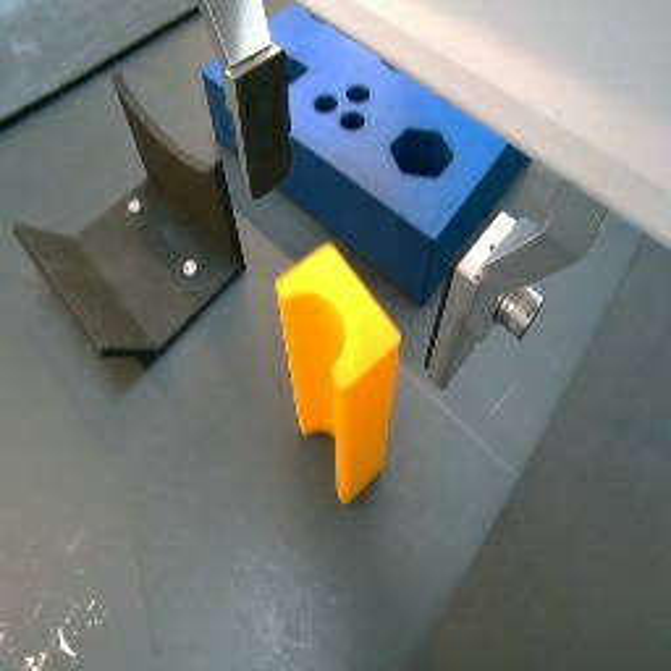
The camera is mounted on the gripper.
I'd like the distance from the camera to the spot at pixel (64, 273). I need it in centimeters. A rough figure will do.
27
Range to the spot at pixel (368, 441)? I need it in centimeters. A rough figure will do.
19
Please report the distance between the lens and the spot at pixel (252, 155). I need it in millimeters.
140
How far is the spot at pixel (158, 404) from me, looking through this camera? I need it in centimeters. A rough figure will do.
26
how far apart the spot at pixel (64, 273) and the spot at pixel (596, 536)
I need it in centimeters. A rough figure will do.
32
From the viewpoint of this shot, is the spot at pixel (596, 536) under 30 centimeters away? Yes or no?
Yes
